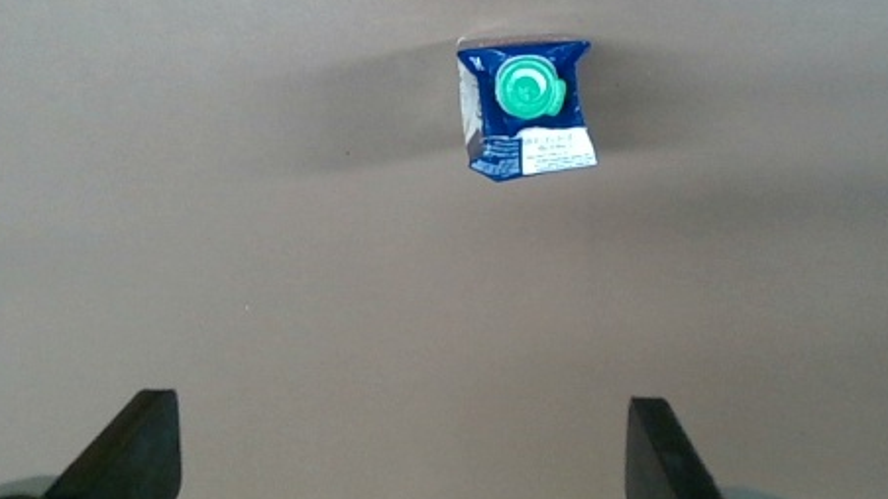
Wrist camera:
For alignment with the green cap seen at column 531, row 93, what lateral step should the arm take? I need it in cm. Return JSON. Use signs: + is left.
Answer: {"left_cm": -5.1}
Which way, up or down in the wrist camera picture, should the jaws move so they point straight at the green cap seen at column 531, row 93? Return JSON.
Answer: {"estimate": "up"}
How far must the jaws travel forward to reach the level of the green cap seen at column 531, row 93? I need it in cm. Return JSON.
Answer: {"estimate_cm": 23.7}
